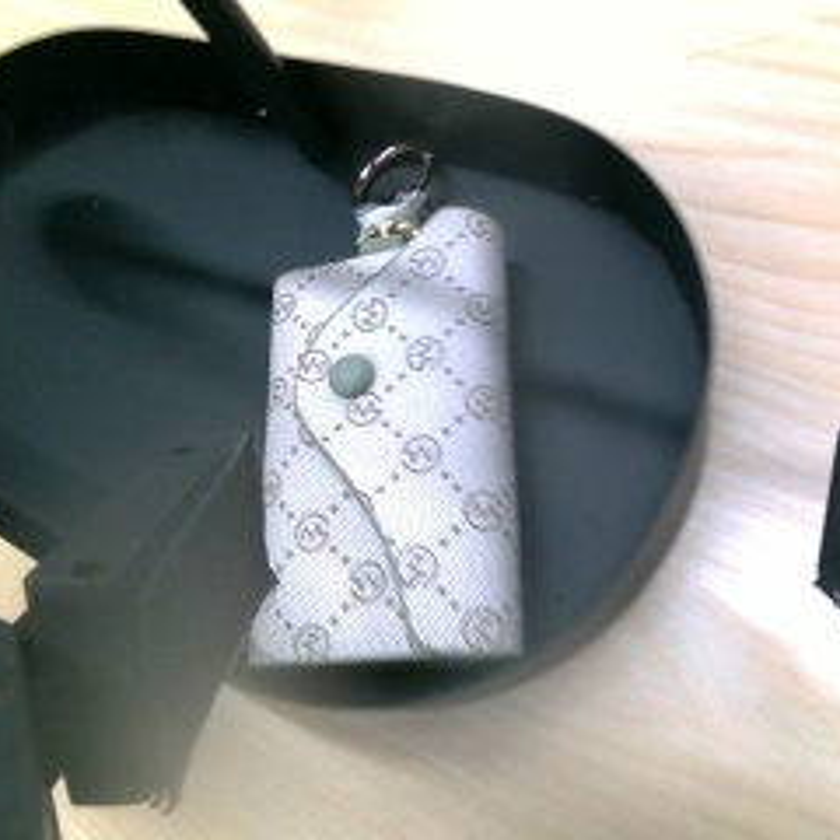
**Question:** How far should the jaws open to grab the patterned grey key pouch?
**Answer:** 59 mm

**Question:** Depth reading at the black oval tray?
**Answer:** 189 mm

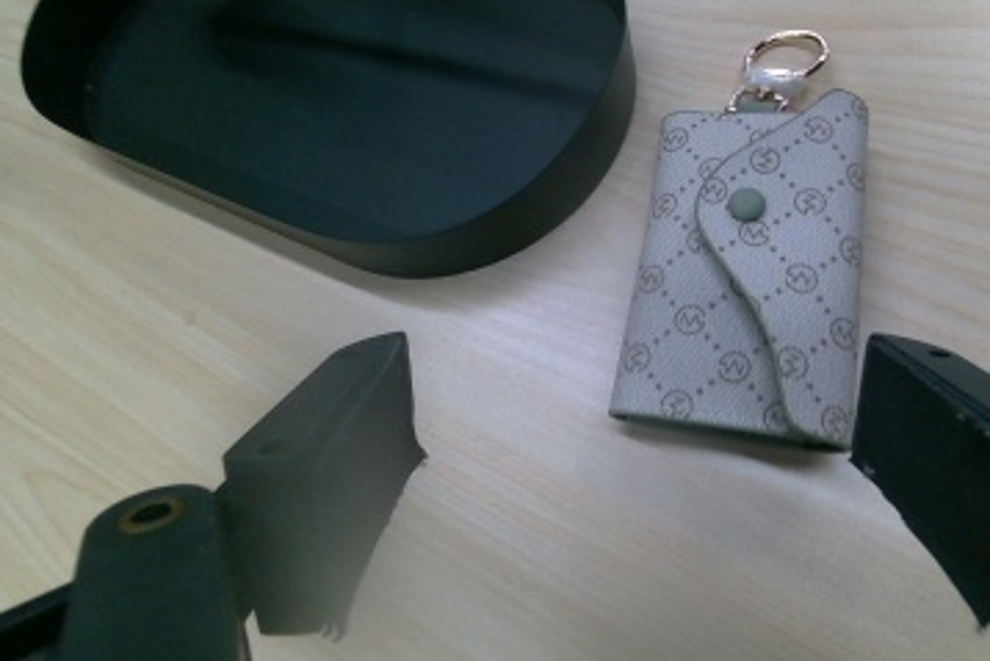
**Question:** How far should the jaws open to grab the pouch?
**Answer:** 61 mm

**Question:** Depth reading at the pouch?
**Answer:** 161 mm

